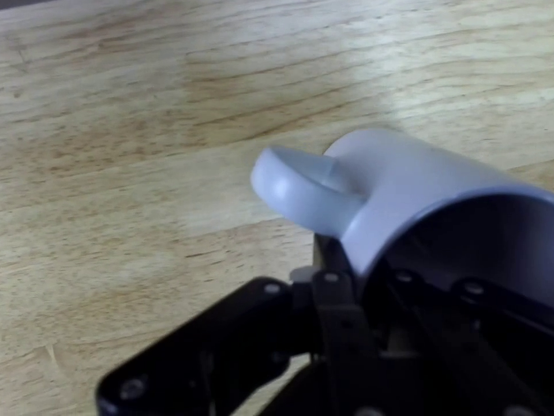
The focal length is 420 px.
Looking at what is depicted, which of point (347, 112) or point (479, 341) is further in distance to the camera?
point (347, 112)

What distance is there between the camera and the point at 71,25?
0.214 m

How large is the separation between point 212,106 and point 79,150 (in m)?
0.077

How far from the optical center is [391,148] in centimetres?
18.5

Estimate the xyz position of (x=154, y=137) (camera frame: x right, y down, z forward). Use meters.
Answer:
(-0.068, -0.040, 0.236)

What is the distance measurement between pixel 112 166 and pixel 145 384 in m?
0.177

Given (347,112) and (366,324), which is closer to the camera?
(366,324)

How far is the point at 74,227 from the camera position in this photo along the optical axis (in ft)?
0.804

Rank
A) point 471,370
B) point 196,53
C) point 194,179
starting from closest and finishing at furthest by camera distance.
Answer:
point 471,370 → point 196,53 → point 194,179

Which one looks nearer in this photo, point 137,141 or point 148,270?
point 137,141

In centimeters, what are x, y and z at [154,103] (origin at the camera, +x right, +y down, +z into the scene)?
(-6.7, -5.7, 23.0)

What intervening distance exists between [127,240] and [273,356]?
0.519 ft

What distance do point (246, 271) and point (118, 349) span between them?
0.098m

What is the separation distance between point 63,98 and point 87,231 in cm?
7.6

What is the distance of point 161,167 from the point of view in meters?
0.241

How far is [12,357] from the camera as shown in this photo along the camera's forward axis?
0.867 ft

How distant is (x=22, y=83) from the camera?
219 millimetres

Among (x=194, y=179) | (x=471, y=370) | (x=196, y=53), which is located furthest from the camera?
(x=194, y=179)

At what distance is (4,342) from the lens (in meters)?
0.261

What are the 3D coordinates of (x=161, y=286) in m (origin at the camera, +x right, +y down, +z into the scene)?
(-0.072, 0.049, 0.263)

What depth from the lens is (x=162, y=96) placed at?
9.04 inches

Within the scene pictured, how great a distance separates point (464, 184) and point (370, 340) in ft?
0.227

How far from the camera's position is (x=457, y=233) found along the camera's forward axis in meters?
0.209
